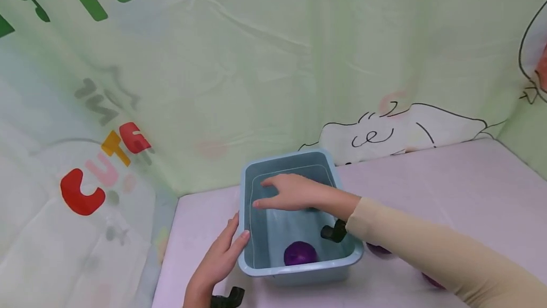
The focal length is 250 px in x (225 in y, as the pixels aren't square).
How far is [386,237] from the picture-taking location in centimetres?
37.2

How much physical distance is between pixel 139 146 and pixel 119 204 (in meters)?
0.189

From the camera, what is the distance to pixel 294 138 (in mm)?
712

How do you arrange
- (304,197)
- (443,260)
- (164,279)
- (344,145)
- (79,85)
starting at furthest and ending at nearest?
1. (344,145)
2. (164,279)
3. (79,85)
4. (304,197)
5. (443,260)

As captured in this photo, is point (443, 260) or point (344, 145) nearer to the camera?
point (443, 260)

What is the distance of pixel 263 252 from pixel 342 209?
0.956 ft

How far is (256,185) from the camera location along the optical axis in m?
0.655

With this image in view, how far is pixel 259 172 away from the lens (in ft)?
2.147

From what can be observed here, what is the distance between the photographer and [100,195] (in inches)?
21.14

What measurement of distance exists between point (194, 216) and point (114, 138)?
0.341m

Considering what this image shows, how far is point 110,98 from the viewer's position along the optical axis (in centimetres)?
58.3

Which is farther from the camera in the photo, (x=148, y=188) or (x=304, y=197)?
(x=148, y=188)

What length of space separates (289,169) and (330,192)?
0.852 ft

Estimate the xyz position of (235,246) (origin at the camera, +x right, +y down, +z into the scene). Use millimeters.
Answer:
(-72, 195, 479)

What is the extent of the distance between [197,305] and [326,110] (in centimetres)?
53.3

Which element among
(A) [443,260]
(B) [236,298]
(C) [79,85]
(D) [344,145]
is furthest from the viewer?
(D) [344,145]

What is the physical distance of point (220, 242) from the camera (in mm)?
503

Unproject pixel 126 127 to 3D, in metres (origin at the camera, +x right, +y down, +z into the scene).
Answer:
(-0.381, -0.076, 0.649)

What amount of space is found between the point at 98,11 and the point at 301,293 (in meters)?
0.713

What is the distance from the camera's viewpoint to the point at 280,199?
44.8 cm

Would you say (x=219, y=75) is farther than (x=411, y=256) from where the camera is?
Yes

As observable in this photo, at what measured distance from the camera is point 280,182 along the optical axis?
1.529 feet

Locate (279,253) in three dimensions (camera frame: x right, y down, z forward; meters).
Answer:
(0.014, 0.274, 0.628)
